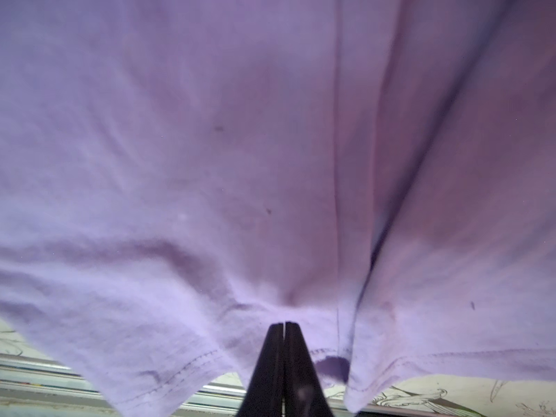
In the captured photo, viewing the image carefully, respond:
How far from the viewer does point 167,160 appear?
0.066 metres

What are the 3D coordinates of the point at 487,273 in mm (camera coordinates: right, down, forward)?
(81, 23, 89)

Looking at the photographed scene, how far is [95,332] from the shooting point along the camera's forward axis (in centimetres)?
9.9

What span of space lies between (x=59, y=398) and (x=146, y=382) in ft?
0.484

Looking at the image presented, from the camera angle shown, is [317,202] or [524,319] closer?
[317,202]

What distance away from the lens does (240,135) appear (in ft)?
0.206

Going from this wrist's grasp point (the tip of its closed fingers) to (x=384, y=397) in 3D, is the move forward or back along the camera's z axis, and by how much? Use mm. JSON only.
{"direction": "forward", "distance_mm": 89}

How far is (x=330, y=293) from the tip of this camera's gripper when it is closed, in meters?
0.025

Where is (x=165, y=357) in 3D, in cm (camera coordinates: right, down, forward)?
(-5.4, 6.7, 11.6)

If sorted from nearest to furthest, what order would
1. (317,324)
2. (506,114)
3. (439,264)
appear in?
(506,114) < (439,264) < (317,324)

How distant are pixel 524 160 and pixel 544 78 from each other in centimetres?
2.1

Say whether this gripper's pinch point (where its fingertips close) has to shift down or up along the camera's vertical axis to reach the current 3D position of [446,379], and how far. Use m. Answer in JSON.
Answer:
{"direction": "down", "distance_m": 0.062}

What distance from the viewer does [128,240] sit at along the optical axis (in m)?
0.080

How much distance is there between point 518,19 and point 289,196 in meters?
0.062

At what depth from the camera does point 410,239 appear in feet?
0.259

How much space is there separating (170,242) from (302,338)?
56mm

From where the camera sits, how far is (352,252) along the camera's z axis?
0.277 feet

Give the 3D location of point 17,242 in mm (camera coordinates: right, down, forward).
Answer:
(-80, 10, 75)

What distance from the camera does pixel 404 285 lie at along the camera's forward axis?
92mm

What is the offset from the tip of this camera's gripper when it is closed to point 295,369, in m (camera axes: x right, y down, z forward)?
(0.002, -0.004, -0.025)

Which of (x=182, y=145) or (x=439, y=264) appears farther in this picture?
(x=439, y=264)

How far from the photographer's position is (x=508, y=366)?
0.125 m

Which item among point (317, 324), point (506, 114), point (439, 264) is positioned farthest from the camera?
point (317, 324)

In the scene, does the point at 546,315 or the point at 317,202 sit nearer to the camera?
the point at 317,202

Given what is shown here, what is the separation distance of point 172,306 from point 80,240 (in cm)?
4.1

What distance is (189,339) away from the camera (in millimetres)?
115

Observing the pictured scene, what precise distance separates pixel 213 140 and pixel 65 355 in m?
0.109
